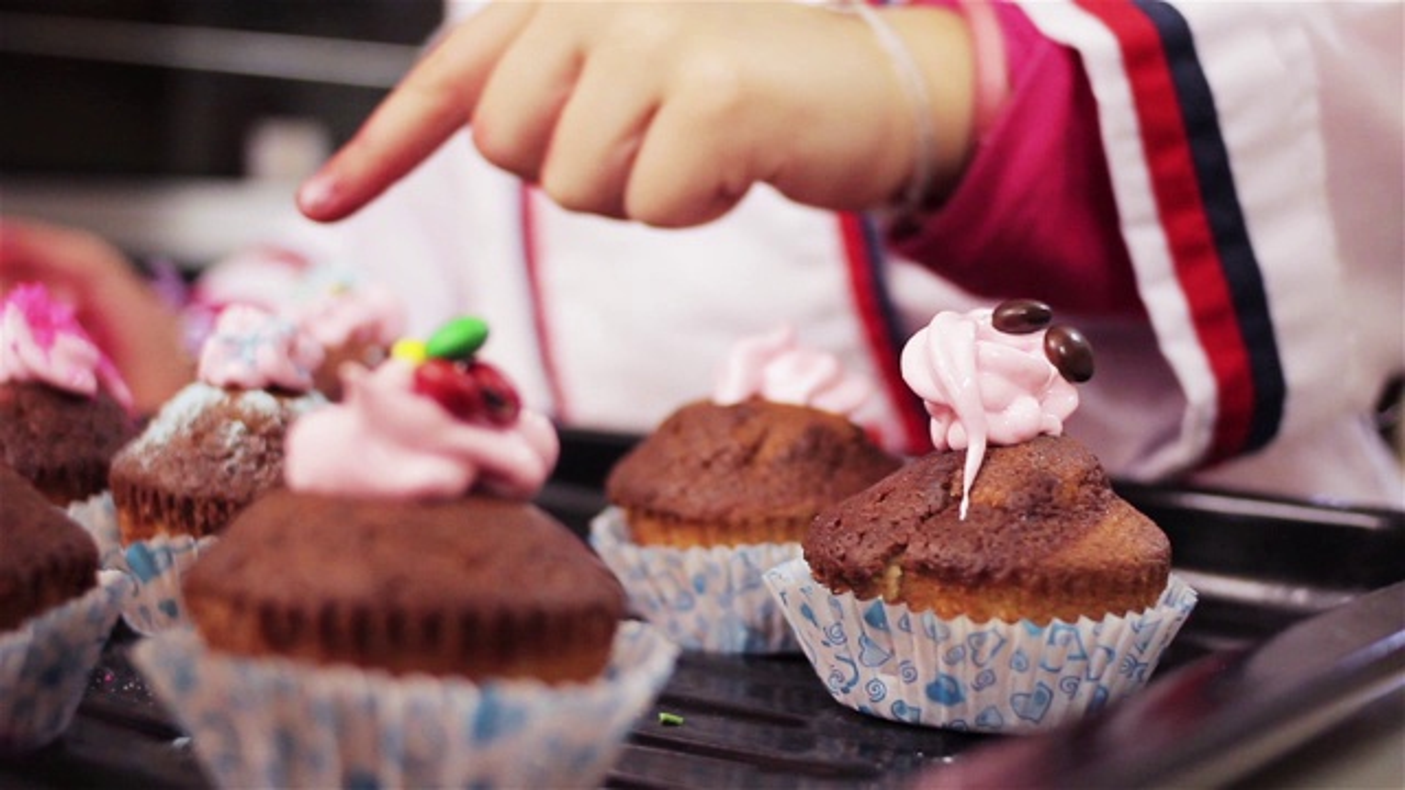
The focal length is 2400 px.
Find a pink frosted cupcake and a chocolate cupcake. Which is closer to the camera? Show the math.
Pink frosted cupcake: pixel (986, 551), depth ≈ 39.8 cm
Chocolate cupcake: pixel (409, 587), depth ≈ 33.1 cm
Compare the depths: 33.1 < 39.8
Answer: chocolate cupcake
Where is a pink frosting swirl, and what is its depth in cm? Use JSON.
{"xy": [413, 444], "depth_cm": 34.5}
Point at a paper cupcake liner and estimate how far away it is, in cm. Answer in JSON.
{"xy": [973, 657], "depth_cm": 40.2}
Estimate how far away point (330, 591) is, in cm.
33.0
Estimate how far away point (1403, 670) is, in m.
0.35
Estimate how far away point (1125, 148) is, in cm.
46.8
